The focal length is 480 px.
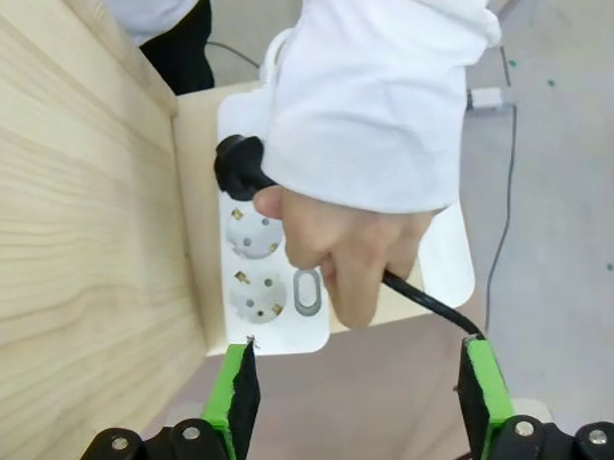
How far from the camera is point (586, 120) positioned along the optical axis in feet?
4.455

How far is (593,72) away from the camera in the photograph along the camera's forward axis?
4.503ft

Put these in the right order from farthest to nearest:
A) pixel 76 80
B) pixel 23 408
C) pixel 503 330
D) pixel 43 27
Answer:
1. pixel 503 330
2. pixel 76 80
3. pixel 43 27
4. pixel 23 408

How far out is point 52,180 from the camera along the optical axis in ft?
0.504

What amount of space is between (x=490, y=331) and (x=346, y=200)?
4.142 feet

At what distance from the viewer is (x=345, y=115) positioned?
0.177m

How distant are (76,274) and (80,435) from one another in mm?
57

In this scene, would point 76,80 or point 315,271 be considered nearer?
point 76,80

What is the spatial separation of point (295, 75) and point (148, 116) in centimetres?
15.2

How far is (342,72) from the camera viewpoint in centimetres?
17.3

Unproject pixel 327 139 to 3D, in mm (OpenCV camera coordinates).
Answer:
(8, -35, 182)

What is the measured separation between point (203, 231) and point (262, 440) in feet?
0.612

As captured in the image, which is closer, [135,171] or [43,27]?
[43,27]

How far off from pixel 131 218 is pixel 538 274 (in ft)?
4.385

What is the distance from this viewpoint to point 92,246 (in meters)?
0.182

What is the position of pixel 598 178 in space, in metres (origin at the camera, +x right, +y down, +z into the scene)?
(0.924, -0.168, 1.344)

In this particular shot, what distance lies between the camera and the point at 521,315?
4.290ft

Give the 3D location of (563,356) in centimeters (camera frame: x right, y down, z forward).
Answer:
(77.7, 39.1, 129.8)

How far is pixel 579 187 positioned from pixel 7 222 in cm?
154.1

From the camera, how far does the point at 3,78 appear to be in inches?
4.80

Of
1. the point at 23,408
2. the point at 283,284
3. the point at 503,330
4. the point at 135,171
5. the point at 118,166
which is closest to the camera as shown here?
the point at 23,408

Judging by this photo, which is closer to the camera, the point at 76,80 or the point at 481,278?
the point at 76,80

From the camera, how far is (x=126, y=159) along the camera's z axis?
23.9 centimetres
